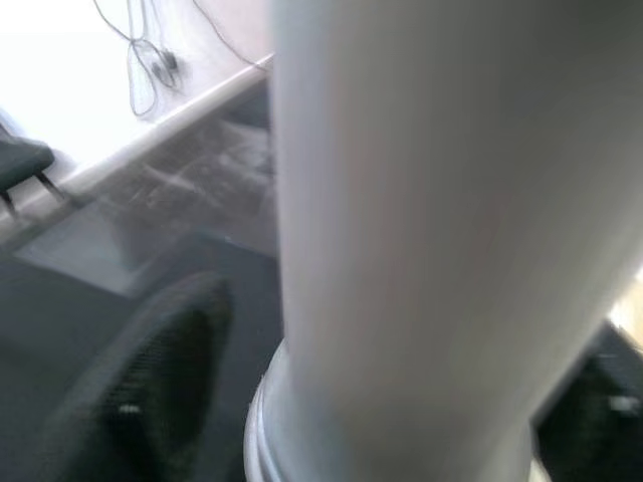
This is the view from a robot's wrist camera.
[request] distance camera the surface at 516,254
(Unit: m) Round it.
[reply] 0.04
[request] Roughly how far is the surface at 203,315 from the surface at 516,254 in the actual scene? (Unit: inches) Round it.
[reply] 2
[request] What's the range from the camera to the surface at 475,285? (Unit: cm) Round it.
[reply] 4
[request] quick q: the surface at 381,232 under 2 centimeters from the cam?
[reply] No.
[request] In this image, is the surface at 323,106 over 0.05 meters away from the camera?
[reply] No.
